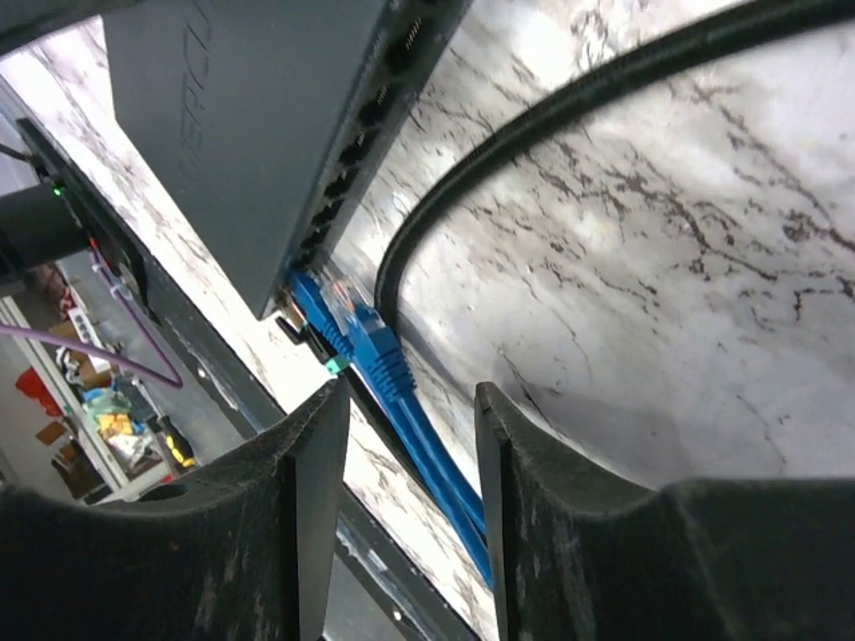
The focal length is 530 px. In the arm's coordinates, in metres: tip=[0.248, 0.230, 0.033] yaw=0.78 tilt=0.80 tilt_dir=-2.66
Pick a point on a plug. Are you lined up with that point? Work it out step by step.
Plug: pixel (354, 329)
Where the gripper would land if lowered vertically: (460, 357)
Error right in the image ≈ -0.033 m
Error up in the image ≈ 0.001 m
Image right, in the arm's axes = (cos(yaw), sin(yaw)) = (cos(0.78), sin(0.78)) = (0.711, 0.703)
Image up, in the arm's axes = (-sin(yaw), cos(yaw)) = (-0.703, 0.711)
Move = error right · image right + error up · image up = -0.033 · (0.711, 0.703) + 0.001 · (-0.703, 0.711) = (-0.024, -0.022) m
Target = tip + move = (0.248, 0.230) + (-0.024, -0.022) = (0.224, 0.208) m
Length of the move = √((-0.024)² + (-0.022)²) = 0.033 m
Lined up (within 0.02 m)? 0.033 ≥ 0.02, so no
